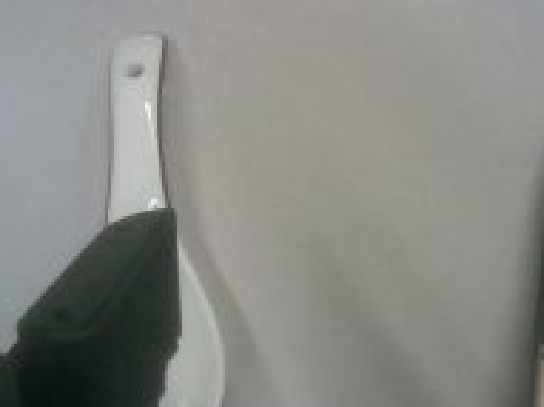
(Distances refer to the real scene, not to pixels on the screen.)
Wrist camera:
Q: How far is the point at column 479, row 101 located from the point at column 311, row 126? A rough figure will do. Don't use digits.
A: Five centimetres
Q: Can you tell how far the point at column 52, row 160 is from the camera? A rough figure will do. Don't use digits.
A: Nineteen centimetres
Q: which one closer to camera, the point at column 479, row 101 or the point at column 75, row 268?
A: The point at column 75, row 268
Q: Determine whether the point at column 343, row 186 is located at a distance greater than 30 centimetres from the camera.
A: No
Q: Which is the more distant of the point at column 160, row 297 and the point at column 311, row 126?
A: The point at column 311, row 126
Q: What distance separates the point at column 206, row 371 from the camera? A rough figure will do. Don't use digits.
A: Sixteen centimetres
